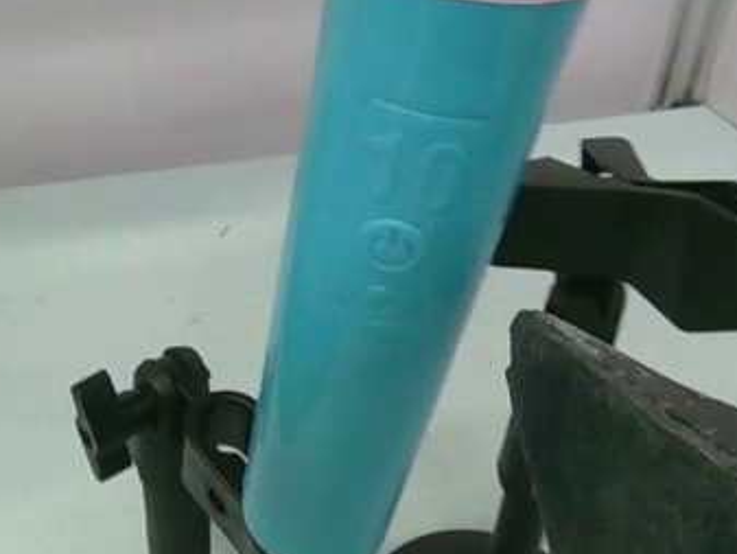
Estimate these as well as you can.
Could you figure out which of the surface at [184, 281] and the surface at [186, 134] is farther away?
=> The surface at [186, 134].
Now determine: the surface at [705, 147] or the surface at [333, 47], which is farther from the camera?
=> The surface at [705, 147].
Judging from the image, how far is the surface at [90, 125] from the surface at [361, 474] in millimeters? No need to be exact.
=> About 581 mm.
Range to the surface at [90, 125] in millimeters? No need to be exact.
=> About 694 mm.
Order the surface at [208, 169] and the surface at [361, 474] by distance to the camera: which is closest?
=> The surface at [361, 474].
